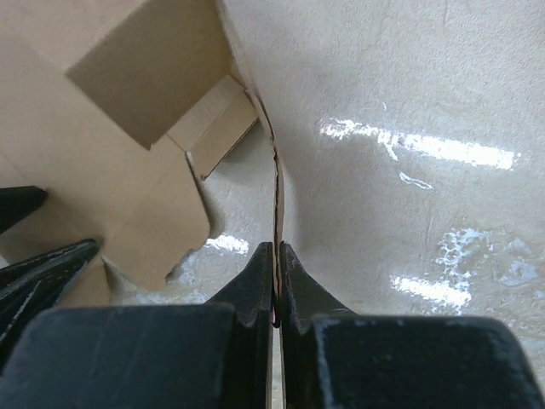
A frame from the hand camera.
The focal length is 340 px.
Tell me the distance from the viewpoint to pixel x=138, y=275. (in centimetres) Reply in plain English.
The estimated depth of pixel x=138, y=275 from the camera is 21.0 cm.
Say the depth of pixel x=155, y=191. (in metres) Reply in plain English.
Pixel x=155, y=191 has a depth from the camera of 0.199 m.
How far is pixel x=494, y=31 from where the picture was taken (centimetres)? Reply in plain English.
In camera coordinates, pixel x=494, y=31 has a depth of 15.4 cm.
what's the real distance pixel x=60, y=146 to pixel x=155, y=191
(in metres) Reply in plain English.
The distance of pixel x=60, y=146 from pixel x=155, y=191 is about 0.070 m.
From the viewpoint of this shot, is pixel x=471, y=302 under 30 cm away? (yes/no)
yes
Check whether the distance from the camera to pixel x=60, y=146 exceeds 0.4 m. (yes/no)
no
